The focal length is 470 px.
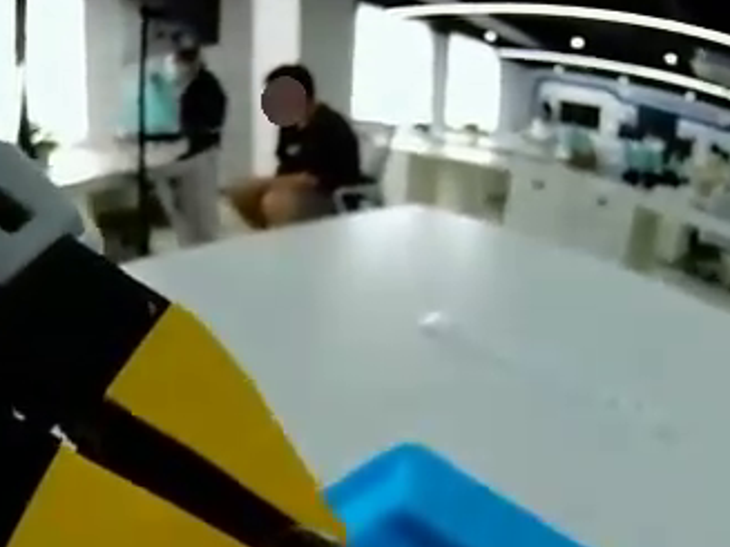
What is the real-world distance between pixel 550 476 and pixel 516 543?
0.396 ft

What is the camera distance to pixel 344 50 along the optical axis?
3963mm

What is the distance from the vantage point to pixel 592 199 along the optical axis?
7.833 ft

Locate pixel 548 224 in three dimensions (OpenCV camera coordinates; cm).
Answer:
(105.0, -30.3, 258.0)

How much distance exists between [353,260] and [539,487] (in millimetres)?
512

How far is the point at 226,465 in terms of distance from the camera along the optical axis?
6.3 cm

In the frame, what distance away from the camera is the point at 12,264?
6.0 centimetres

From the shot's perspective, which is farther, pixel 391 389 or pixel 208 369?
pixel 391 389

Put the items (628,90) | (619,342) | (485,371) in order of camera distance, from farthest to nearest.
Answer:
(628,90)
(619,342)
(485,371)

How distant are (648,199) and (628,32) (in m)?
3.21

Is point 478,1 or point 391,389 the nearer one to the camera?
point 391,389

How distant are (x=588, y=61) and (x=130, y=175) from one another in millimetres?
5244

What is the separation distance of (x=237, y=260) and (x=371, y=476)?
21.40 inches

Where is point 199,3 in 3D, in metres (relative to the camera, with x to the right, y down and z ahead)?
(-0.614, -1.106, 1.592)

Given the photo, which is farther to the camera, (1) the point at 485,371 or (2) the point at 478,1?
(2) the point at 478,1

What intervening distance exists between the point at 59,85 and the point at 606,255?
158.40 inches

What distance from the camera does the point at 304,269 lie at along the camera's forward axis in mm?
722

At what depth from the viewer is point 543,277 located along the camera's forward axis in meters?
0.77

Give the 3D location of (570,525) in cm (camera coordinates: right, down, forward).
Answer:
(15.1, 17.1, 27.9)

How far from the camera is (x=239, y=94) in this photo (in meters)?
3.99

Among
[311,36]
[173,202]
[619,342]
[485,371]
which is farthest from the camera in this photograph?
[311,36]

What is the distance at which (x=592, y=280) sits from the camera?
2.591ft

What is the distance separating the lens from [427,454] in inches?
10.55
